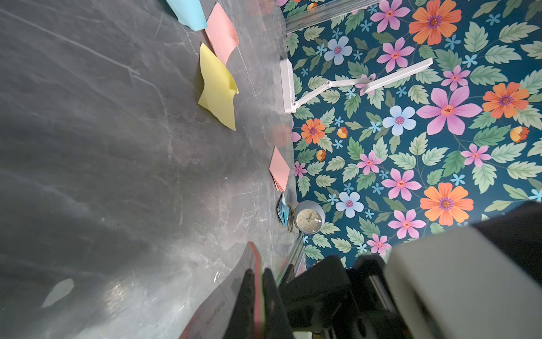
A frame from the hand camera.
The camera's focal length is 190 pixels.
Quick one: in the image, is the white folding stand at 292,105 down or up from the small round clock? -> up
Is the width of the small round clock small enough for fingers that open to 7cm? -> No.
